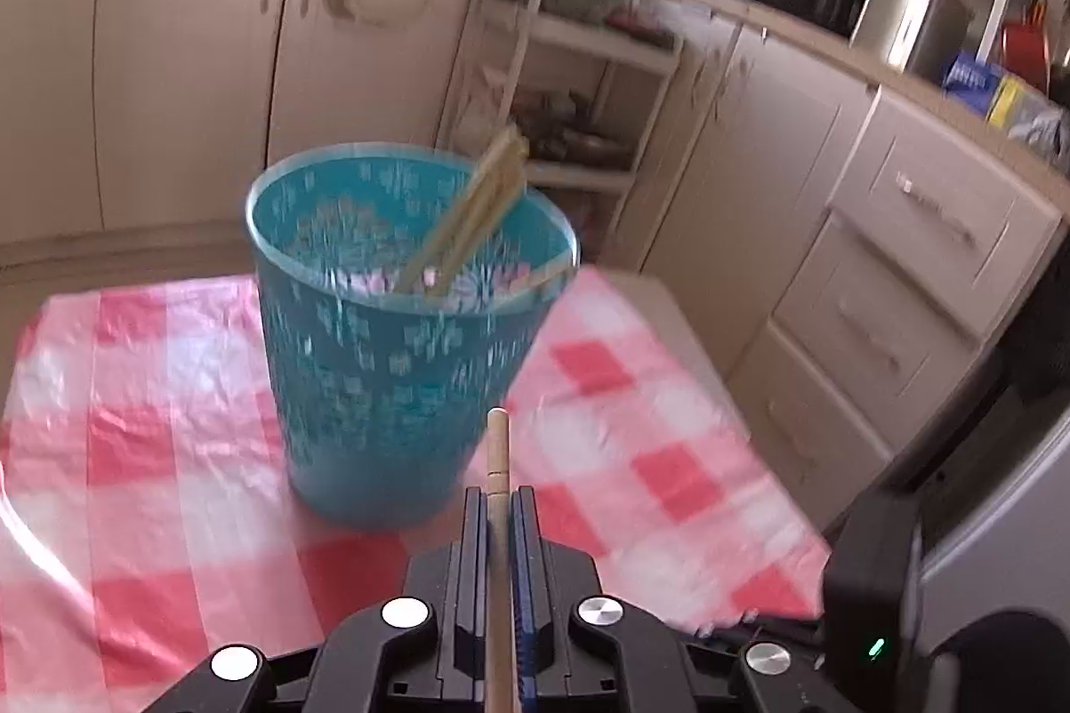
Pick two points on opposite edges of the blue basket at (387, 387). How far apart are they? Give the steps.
Actual span: about 11.0 cm
Opposite edges: (267, 351), (548, 310)
Span in pixels = sqrt((548 - 267)^2 + (351 - 310)^2) = 284 px
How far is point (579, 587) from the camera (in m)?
0.089
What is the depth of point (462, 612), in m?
0.083
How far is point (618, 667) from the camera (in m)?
0.067
